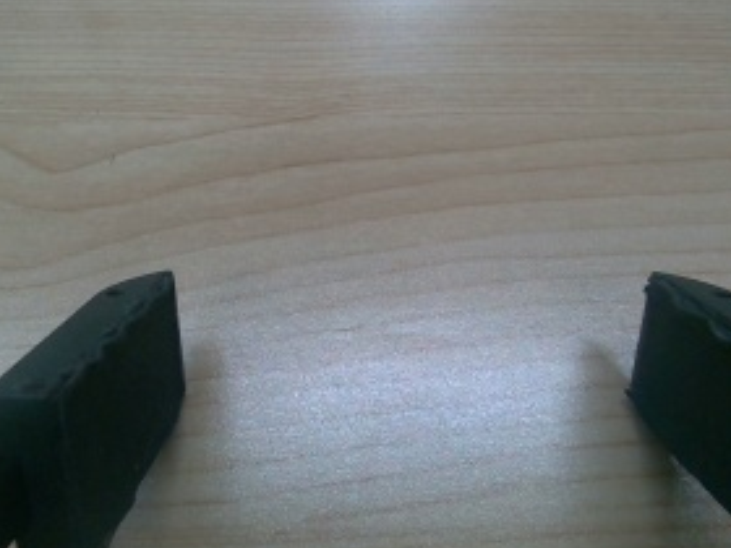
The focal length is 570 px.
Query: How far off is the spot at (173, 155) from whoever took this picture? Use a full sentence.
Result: The estimated depth of the spot at (173, 155) from the camera is 14.5 cm.
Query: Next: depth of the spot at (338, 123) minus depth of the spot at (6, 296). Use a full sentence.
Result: The depth of the spot at (338, 123) minus the depth of the spot at (6, 296) comes out to 2.5 cm.
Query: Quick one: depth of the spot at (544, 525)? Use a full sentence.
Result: Looking through the camera, the spot at (544, 525) is about 10.6 cm away.
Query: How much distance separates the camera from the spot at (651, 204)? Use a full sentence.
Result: The distance from the camera to the spot at (651, 204) is 14.1 cm.
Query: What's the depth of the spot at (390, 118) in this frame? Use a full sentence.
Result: The spot at (390, 118) appears at a camera distance of 15.2 cm.
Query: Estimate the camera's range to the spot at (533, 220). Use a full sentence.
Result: Looking through the camera, the spot at (533, 220) is about 13.8 cm away.
